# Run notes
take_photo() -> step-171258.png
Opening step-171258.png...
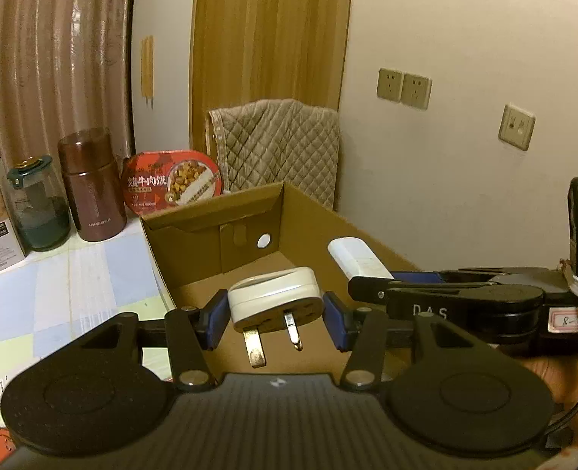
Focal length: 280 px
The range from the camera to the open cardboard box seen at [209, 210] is 349 mm.
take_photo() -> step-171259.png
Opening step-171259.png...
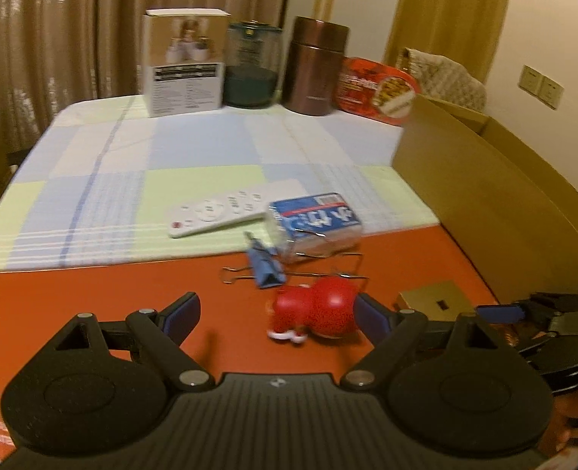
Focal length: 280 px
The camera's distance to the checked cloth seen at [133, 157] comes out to 323 mm.
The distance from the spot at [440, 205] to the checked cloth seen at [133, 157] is 411 mm.
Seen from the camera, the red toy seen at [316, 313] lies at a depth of 184 mm.
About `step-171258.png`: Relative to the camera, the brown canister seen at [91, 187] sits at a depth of 398 mm.
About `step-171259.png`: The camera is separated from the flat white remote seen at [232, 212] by 266 mm.
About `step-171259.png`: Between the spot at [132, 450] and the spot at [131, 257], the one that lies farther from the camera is the spot at [131, 257].
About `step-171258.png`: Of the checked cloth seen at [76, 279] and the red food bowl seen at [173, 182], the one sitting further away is the red food bowl.
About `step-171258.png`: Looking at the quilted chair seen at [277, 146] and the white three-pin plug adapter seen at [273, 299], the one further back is the quilted chair.
